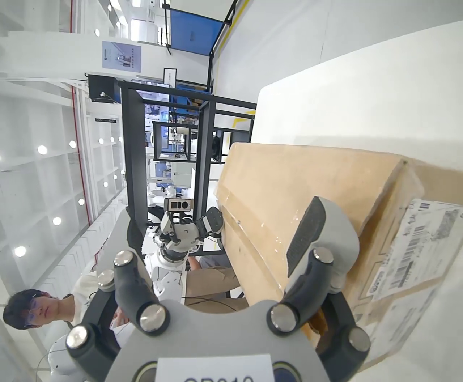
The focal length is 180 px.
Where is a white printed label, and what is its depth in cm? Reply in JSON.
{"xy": [243, 368], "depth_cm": 4.4}
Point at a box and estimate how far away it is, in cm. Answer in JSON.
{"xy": [402, 206], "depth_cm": 9.6}
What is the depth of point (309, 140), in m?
0.37
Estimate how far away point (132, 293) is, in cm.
6.3
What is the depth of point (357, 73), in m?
0.26
